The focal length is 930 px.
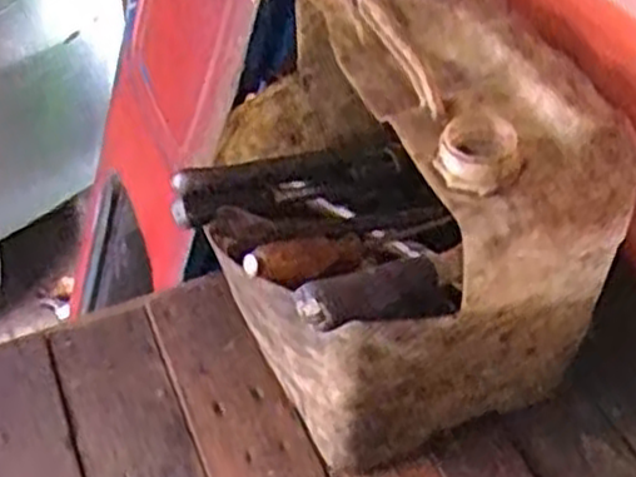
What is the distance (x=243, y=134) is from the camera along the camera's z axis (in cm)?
83.1

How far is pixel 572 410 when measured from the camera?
0.848m

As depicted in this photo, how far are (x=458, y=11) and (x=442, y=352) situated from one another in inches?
10.49

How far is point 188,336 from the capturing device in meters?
0.881

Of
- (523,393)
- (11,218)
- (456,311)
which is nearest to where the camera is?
(456,311)

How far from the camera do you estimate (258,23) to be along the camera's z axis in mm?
835

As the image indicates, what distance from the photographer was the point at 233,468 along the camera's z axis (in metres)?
0.794

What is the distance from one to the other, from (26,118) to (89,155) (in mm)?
135

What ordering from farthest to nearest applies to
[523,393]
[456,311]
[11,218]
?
[11,218]
[523,393]
[456,311]

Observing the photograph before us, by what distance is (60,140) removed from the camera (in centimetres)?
151.1

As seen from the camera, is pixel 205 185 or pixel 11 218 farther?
pixel 11 218

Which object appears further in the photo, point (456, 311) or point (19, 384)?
point (19, 384)

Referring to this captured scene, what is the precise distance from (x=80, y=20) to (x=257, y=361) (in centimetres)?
75.0

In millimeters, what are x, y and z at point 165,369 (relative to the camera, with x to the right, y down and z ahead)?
(-140, 121, 855)

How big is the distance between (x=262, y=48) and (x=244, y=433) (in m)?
0.346

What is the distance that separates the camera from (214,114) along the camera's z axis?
928 millimetres

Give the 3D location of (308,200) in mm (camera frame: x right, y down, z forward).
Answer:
(-8, -32, 783)

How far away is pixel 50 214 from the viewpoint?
1.591 m

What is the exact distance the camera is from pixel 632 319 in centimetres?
87.3

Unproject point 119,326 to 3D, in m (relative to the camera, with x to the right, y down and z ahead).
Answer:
(-0.190, 0.084, 0.890)

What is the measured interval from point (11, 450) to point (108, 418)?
85 mm

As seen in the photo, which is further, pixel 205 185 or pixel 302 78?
pixel 302 78

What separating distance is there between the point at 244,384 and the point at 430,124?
324mm
